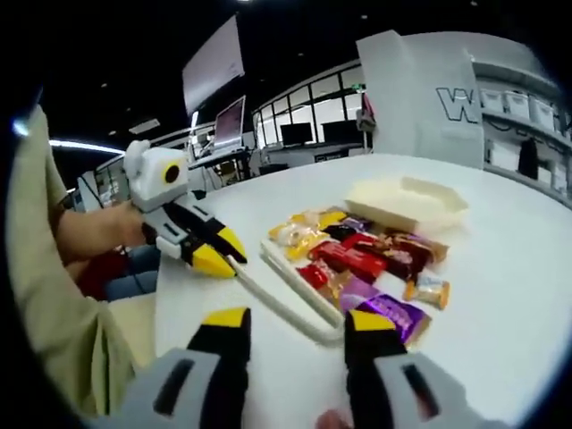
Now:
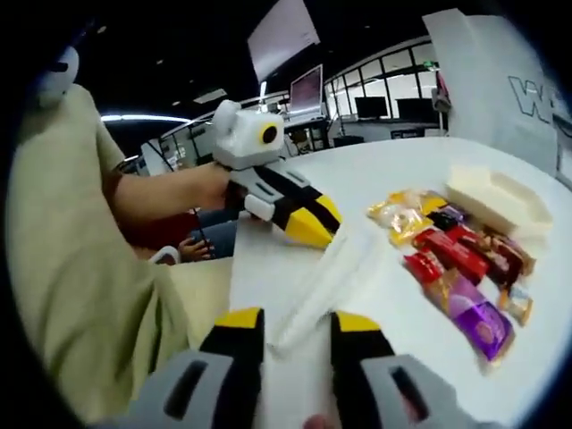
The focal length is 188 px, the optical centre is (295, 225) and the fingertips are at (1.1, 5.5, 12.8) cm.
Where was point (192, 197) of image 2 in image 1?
[117, 236]
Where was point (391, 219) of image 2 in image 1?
[288, 238]
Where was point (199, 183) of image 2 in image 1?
[120, 224]
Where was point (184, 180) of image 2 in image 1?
[109, 220]
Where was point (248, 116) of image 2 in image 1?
[152, 158]
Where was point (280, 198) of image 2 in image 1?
[184, 238]
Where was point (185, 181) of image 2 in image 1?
[110, 221]
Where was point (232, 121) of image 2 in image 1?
[139, 163]
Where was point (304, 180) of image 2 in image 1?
[208, 212]
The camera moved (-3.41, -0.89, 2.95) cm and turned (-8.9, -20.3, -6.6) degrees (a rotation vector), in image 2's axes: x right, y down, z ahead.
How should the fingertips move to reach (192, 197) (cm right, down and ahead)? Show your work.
Match in image 1: (117, 236)
Lens distortion: too large to triangulate
Estimated depth ≈ 23.6 cm
Right of the camera ≈ -14.6 cm
Down from the camera ≈ -3.9 cm
Offset = (right, down, depth) - fingertips = (-14.6, -3.9, 23.6) - (1.1, 5.5, 12.8) = (-15.7, -9.4, 10.8) cm
Is that point where the fingertips would close? no
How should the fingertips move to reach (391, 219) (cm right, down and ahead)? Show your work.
Match in image 1: (288, 238)
Lens distortion: too large to triangulate
Estimated depth ≈ 18.5 cm
Right of the camera ≈ 10.4 cm
Down from the camera ≈ -0.6 cm
Offset = (right, down, depth) - fingertips = (10.4, -0.6, 18.5) - (1.1, 5.5, 12.8) = (9.3, -6.1, 5.7) cm
Is that point where the fingertips would close? no
